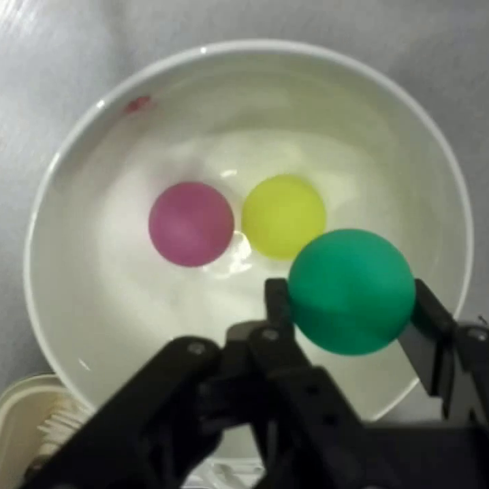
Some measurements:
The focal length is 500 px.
Moving the yellow ball @ 284,210 over to the pink ball @ 190,213 requires a horizontal shift in the frame to the left.
For the pink ball @ 190,213 versus the white bowl @ 263,109 in the camera frame, the vertical direction is down.
Given the location of the yellow ball @ 284,210, the move that brings the white bowl @ 263,109 there in camera terms is 10 millimeters to the right, 43 millimeters down and 8 millimeters forward.
